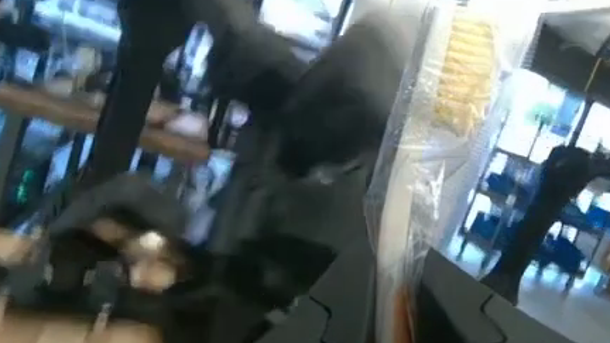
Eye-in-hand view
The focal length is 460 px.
Query: Nearer to camera: the spot at pixel x=44, y=309, or the spot at pixel x=20, y=102?
Result: spot at pixel x=44, y=309
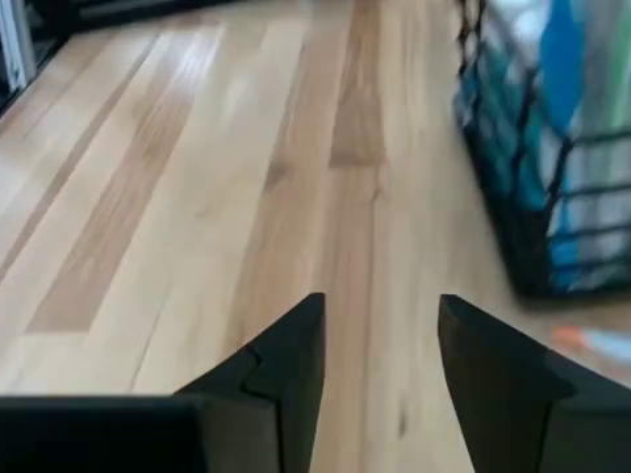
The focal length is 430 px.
Query: Nearer to camera: the spot at pixel x=29, y=24, or the spot at pixel x=4, y=174?
Result: spot at pixel x=4, y=174
